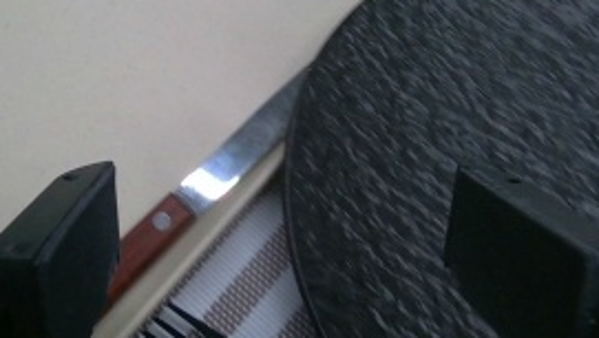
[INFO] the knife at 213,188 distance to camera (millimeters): 170
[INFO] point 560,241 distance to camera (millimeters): 76
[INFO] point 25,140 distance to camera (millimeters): 176
